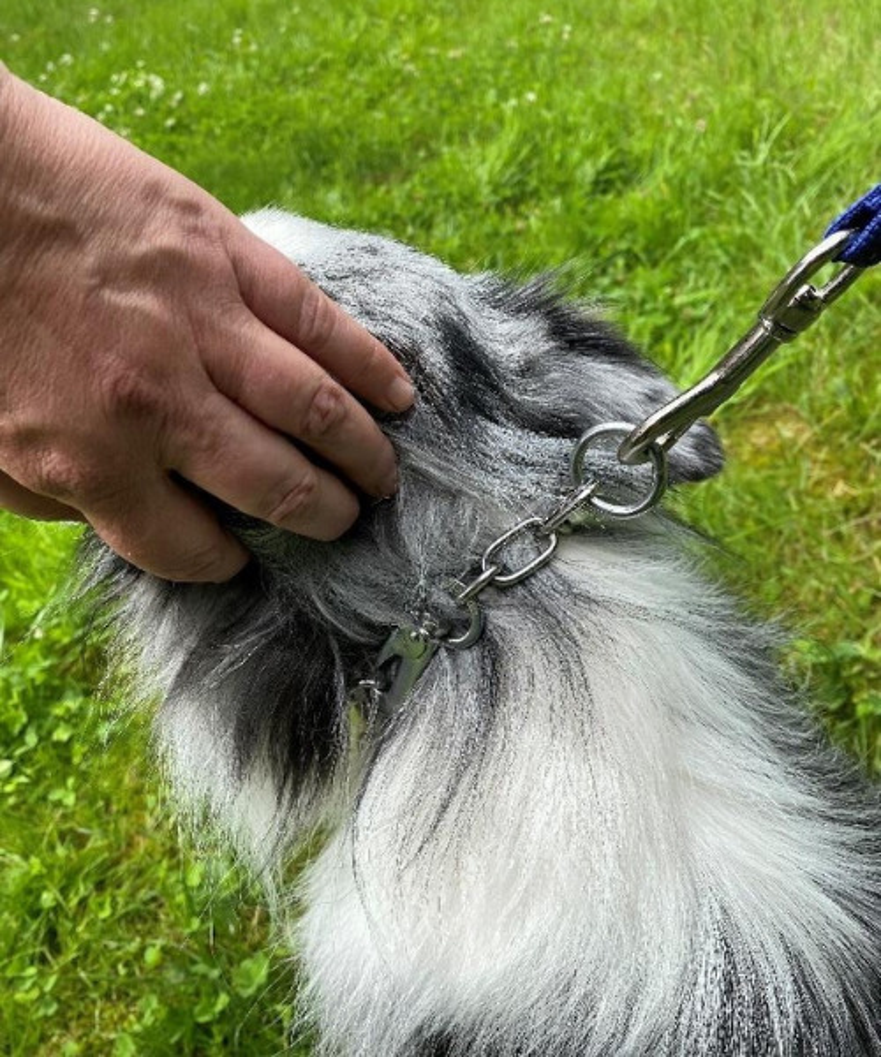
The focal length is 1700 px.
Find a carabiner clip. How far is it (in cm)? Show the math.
Pixel: (749, 349)
Edge pixels: (626, 464), (851, 233)
Size in pixels = √((851 − 626)² + (464 − 233)²) = 322 px
Physical size ≈ 9.7 cm
Depth = focal length × physical size / size in pixels = 1700 × 9.7 / 322 = 51.2 cm
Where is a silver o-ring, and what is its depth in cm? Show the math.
Pixel: (652, 457)
Edge pixels: (584, 436), (654, 504)
Size in pixels = √((654 − 584)² + (504 − 436)²) = 98 px
Physical size ≈ 3.1 cm
Depth = focal length × physical size / size in pixels = 1700 × 3.1 / 98 = 53.8 cm
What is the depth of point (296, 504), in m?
0.543
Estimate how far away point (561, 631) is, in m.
0.560
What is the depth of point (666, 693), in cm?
56.1
